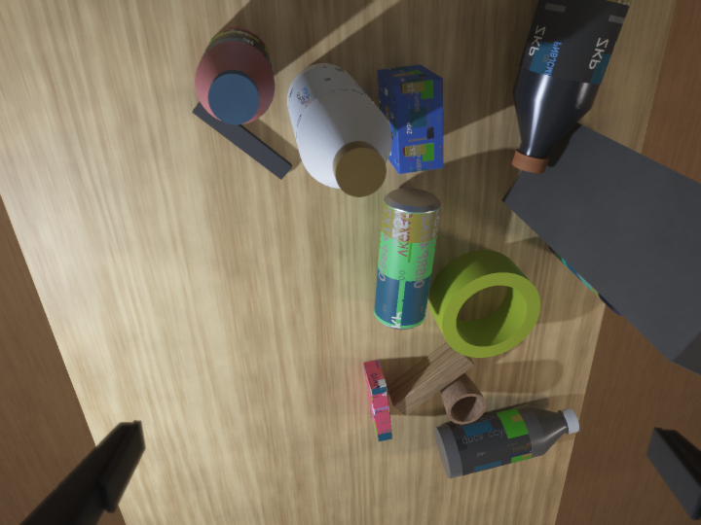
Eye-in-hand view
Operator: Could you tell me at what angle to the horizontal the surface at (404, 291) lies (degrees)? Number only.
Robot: 12
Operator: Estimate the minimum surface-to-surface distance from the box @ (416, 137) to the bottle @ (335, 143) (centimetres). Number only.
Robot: 1.8
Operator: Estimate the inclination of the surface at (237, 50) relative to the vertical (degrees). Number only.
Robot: 24
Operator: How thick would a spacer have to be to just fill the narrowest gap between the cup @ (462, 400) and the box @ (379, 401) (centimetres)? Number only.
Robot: 6.4
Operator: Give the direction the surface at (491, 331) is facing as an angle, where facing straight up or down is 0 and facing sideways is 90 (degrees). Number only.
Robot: 90
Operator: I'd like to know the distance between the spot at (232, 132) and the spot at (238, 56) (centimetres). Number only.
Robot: 12.8
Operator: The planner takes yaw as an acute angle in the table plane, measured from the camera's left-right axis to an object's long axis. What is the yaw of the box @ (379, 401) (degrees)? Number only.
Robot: 83
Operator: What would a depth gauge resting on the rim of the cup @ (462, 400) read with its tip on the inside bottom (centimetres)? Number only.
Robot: 4.8
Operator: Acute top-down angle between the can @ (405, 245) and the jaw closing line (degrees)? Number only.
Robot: 88
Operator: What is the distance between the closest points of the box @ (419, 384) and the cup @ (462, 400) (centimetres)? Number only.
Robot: 0.7
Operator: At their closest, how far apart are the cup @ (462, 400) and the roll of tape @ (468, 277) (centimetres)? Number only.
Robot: 4.8
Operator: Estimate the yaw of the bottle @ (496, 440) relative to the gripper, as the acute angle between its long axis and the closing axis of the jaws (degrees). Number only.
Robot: 11
